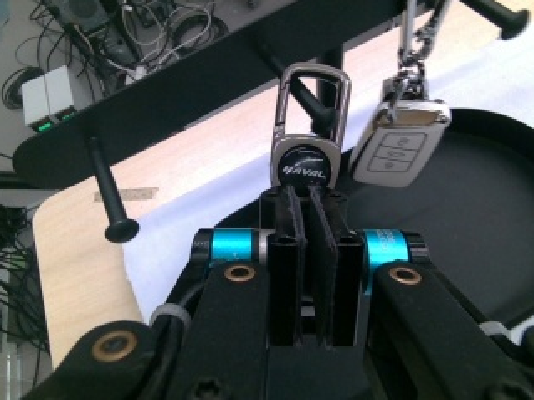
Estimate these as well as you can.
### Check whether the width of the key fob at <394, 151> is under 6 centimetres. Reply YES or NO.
YES

